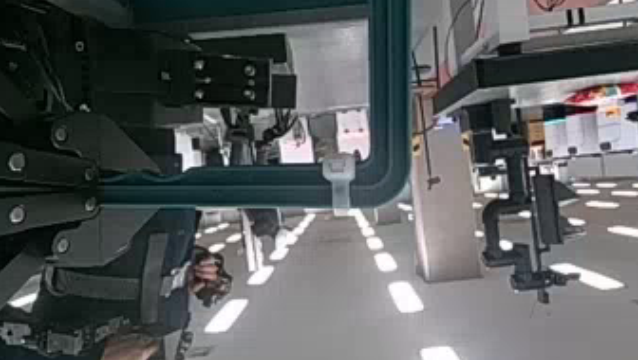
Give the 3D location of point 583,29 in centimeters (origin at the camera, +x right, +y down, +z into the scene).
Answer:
(91.8, -52.4, 141.6)

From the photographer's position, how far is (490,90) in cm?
135.9

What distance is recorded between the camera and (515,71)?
1.322 metres

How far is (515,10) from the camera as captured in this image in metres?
1.353

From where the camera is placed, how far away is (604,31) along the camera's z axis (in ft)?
4.612

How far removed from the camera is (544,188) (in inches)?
167.26

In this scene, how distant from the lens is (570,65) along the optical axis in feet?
4.290

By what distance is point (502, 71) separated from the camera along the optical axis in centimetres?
132.5

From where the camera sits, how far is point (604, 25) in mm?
1425

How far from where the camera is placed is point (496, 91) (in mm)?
1398
